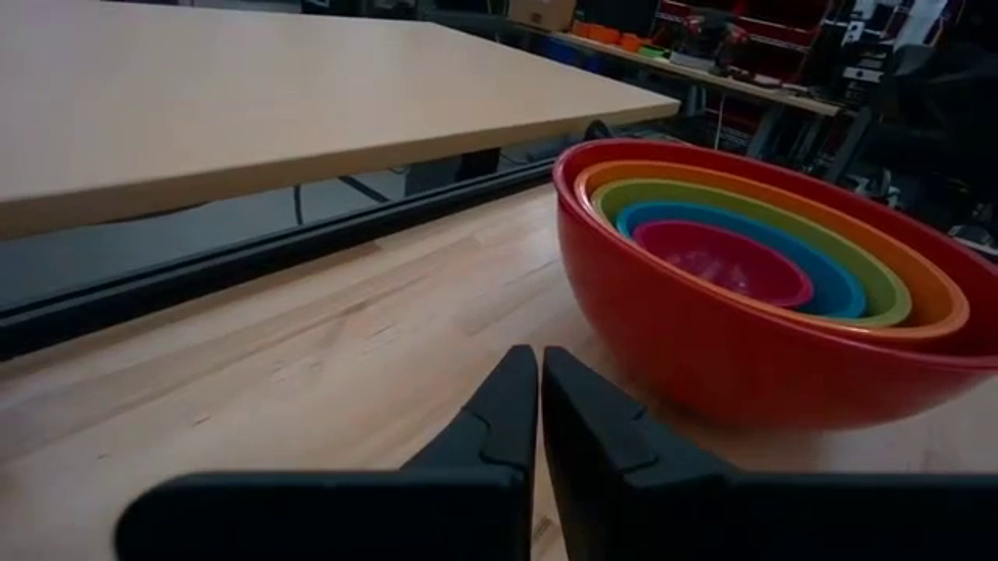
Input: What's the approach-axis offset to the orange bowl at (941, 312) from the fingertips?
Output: Looks like 14.8 centimetres.
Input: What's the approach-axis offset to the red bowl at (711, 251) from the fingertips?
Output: Looks like 26.2 centimetres.
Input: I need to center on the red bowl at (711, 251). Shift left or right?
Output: The answer is right.
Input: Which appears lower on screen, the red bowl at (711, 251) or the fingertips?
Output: The fingertips are lower in the photo.
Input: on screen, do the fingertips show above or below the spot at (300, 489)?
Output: In the picture, the fingertips are above the spot at (300, 489).
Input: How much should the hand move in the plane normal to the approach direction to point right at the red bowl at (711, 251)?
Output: The alignment correction needed for the red bowl at (711, 251) in the gripper's frame is 14.3 centimetres to the right and 4.8 centimetres down.
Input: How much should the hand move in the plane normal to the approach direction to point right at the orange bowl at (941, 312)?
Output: Move the gripper 22.1 centimetres to the right and 4.8 centimetres down.
